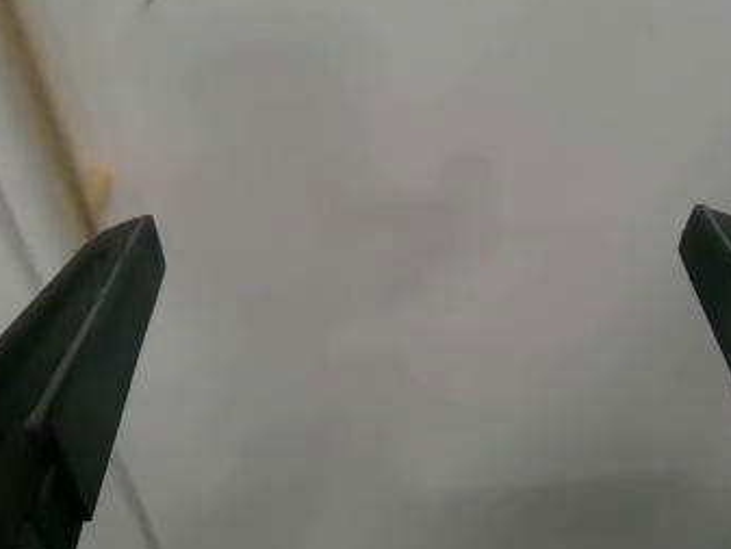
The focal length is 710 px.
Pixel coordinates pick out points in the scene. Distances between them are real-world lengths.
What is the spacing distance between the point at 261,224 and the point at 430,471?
0.687 feet

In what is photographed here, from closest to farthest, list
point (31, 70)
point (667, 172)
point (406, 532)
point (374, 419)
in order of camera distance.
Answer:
point (31, 70), point (667, 172), point (374, 419), point (406, 532)

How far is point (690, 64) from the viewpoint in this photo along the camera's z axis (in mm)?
242

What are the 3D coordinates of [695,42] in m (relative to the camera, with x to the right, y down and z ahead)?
(0.112, -0.079, 0.237)

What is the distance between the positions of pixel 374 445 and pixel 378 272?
13.1 cm

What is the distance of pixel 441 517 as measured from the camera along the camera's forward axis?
1.489 ft

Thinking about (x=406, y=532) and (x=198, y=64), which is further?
(x=406, y=532)

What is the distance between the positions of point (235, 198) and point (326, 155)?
0.124 ft

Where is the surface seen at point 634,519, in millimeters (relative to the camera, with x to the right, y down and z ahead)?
(188, 171, 490)

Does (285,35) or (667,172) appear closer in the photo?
(285,35)

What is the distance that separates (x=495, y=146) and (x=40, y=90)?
0.152m

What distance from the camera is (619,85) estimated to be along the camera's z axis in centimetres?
24.5

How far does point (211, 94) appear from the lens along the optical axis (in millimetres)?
230

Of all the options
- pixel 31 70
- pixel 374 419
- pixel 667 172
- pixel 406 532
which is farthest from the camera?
pixel 406 532

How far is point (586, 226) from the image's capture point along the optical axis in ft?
0.951

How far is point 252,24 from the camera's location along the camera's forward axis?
21.5cm

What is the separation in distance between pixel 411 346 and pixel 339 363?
0.113 ft

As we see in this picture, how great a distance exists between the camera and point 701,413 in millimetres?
401

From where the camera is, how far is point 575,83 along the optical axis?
243mm

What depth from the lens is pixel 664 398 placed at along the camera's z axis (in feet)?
1.266

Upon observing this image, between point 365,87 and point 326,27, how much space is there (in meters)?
0.025

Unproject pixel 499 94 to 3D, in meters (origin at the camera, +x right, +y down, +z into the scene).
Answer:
(0.047, -0.062, 0.242)

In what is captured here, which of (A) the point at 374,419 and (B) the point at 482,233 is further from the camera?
(A) the point at 374,419
